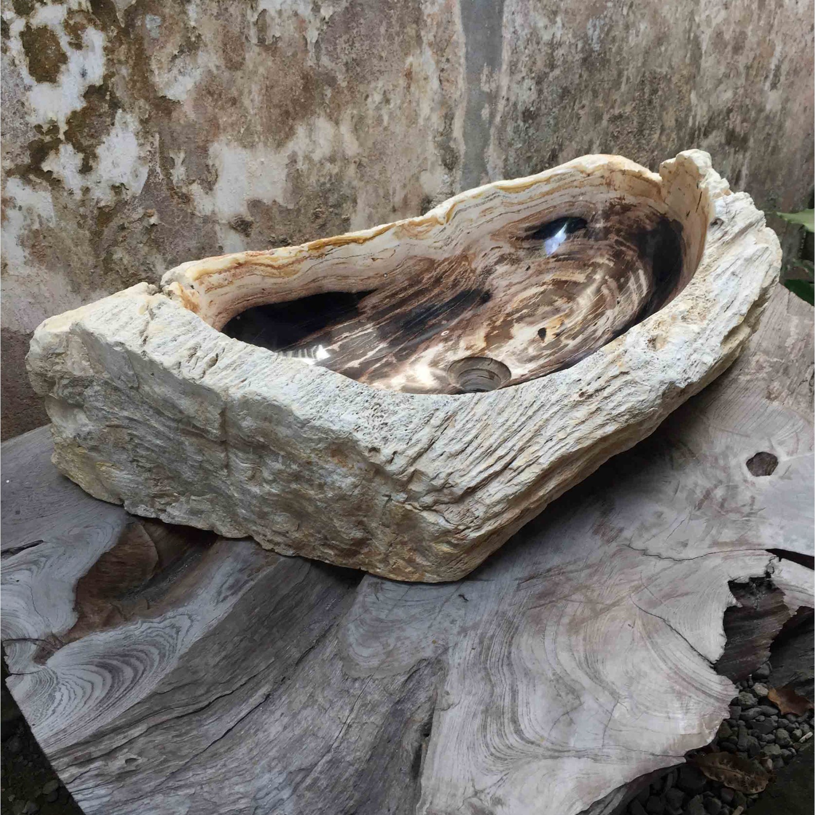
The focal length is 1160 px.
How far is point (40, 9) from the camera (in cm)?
80.5
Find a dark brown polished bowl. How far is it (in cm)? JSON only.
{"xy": [466, 283], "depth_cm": 89.8}
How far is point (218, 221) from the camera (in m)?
0.943
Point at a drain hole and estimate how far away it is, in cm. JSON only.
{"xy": [478, 374], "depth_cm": 87.0}
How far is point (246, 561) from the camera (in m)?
0.769
